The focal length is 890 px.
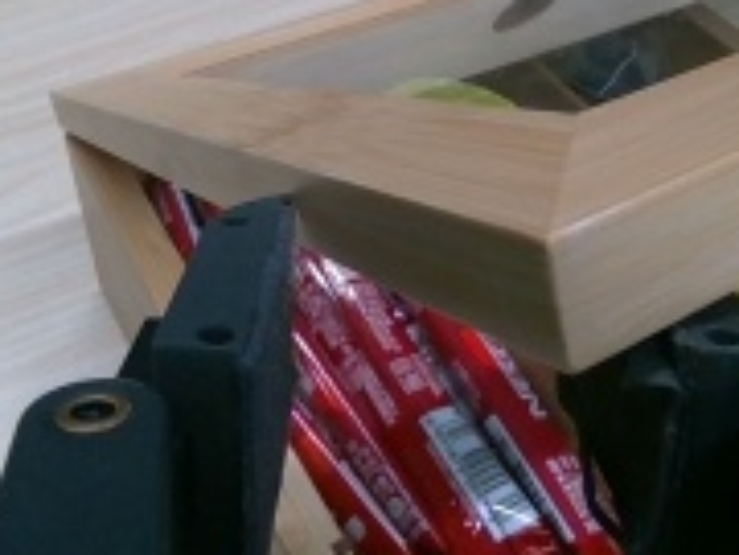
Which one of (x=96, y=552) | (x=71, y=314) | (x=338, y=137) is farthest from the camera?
(x=71, y=314)

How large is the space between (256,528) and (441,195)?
37mm

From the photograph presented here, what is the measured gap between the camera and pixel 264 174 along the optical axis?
0.144 m

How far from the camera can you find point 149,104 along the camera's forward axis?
0.210m

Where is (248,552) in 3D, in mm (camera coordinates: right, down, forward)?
(-11, 24, 80)

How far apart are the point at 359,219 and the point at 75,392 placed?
4.4 centimetres

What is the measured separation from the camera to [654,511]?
82 millimetres

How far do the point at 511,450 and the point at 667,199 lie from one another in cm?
13.8

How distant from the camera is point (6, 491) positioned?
0.209 feet

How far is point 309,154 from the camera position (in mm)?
129

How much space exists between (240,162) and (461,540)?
104 millimetres

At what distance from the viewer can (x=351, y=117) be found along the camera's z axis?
0.494 ft

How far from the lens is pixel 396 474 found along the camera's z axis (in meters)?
0.205

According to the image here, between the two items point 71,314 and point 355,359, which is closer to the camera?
point 355,359

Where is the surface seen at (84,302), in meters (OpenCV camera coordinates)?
(-0.101, 0.009, 0.315)

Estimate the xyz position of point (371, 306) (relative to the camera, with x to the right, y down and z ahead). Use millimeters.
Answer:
(0, 7, 235)

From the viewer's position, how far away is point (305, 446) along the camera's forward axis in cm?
21.1

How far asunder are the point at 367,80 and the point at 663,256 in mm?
178

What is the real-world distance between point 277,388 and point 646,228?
0.125 ft

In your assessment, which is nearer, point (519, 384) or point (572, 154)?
point (572, 154)

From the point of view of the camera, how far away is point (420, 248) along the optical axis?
9.6 centimetres

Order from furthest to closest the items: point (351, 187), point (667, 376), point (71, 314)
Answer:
point (71, 314), point (351, 187), point (667, 376)

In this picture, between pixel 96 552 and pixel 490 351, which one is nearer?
pixel 96 552
